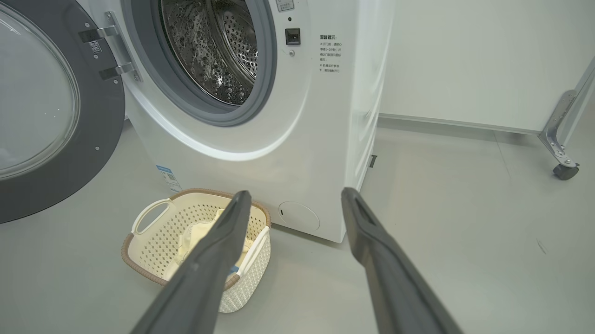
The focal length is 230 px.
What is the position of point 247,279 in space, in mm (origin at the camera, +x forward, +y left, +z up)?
(415, 87, -204)

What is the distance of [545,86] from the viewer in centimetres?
71.5

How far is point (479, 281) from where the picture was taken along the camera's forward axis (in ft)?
1.57

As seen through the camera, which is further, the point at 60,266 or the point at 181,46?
the point at 60,266

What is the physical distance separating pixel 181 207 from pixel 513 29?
1080 mm

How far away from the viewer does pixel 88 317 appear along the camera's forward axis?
0.48m

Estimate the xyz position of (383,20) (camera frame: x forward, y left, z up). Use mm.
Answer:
(401, -153, 257)

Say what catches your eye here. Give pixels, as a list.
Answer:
- steel drum (213, 46)

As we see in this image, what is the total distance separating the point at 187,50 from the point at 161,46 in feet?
0.21

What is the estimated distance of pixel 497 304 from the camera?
1.442ft

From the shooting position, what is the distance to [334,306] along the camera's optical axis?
0.46m

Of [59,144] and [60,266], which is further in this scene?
[60,266]

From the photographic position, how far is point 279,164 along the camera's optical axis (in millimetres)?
462

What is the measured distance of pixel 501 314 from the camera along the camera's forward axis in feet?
1.39

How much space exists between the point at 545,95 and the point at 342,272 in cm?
89.0

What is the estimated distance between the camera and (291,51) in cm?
33.4

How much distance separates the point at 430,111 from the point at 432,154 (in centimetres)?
17.9

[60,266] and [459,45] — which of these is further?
[459,45]
